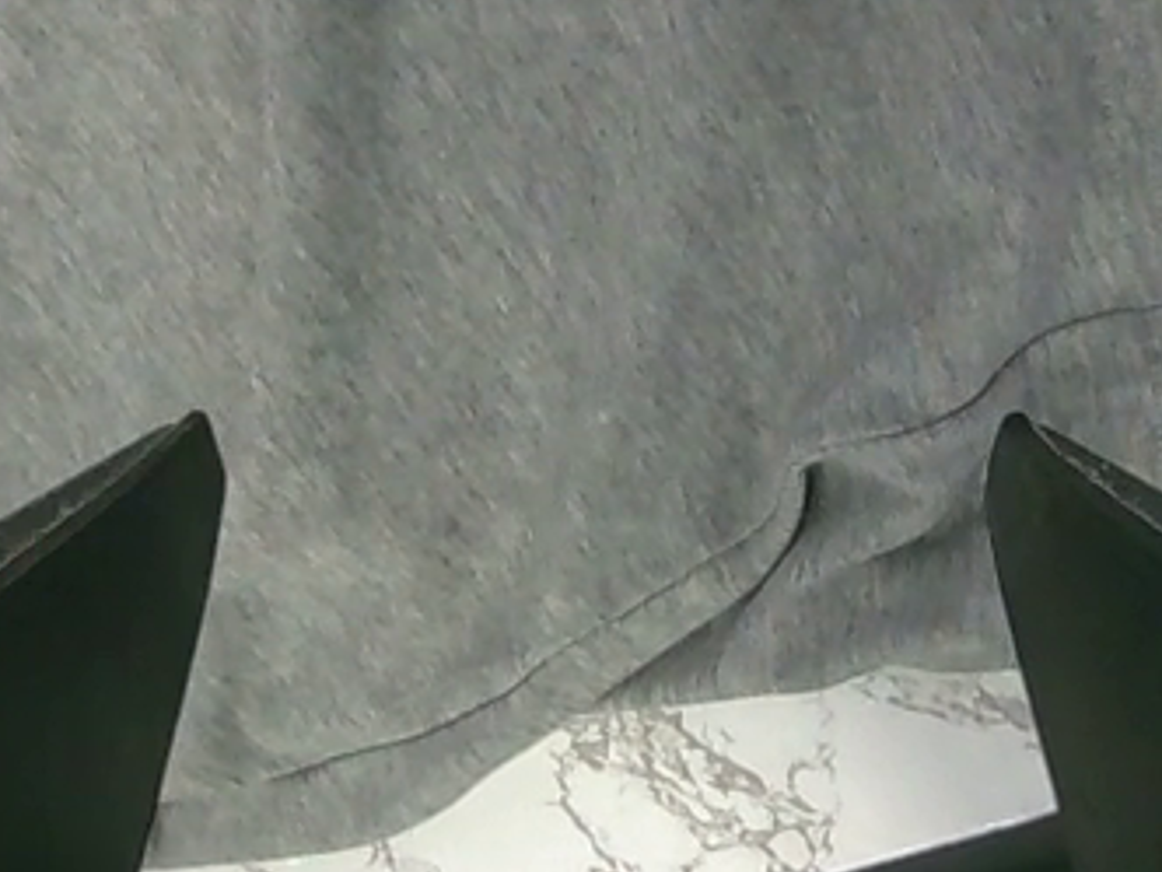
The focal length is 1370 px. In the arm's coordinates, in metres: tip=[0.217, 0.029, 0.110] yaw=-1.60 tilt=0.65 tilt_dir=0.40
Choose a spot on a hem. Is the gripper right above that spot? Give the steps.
Hem: at (561, 677)
Where the gripper would land: (774, 234)
Offset right in the picture ≈ -0.042 m
Offset up in the picture ≈ -0.097 m
Picture right, in the arm's axes = (cos(yaw), sin(yaw)) = (cos(-1.60), sin(-1.60)) = (-0.029, -1.000)
Picture up, in the arm's axes = (-sin(yaw), cos(yaw)) = (1.000, -0.029)
Move = offset right × picture right + offset up × picture up = -0.042 × (-0.029, -1.000) + (-0.097) × (1.000, -0.029) = (-0.096, 0.045) m
New position = tip + move = (0.217, 0.029) + (-0.096, 0.045) = (0.121, 0.074) m
Distance to move = √((-0.096)² + 0.045²) = 0.106 m
Lined up (within 0.02 m)? 0.106 ≥ 0.02, so no
